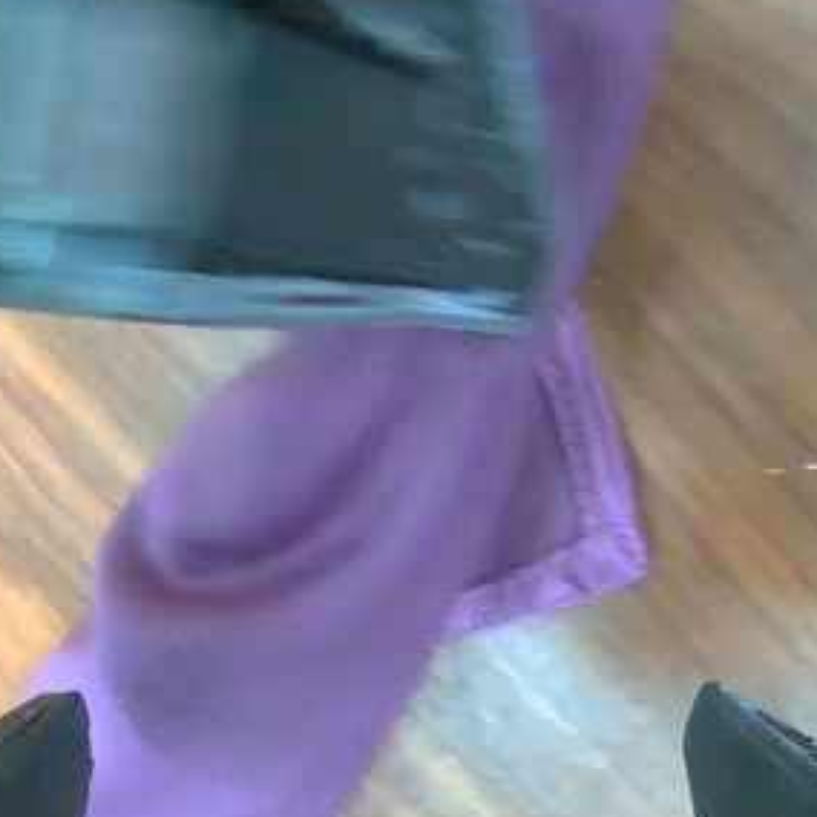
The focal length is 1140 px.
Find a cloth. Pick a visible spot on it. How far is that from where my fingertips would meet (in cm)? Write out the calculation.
Where the fingertips would meet: pixel (383, 715), depth ≈ 14.9 cm
Cloth: pixel (386, 490), depth ≈ 16.5 cm
Forward = object depth − fingertip depth = 16.5 − 14.9 = 1.6 cm
Right of the fingertips ≈ 0.0 cm
Down from the fingertips ≈ -3.1 cm
Total distance = √(forward² + right² + down²) = √(1.6² + 0.0² + (-3.1)²) = 3.5 cm
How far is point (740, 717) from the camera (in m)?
0.131
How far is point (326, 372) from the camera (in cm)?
16.1
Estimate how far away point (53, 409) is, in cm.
19.7
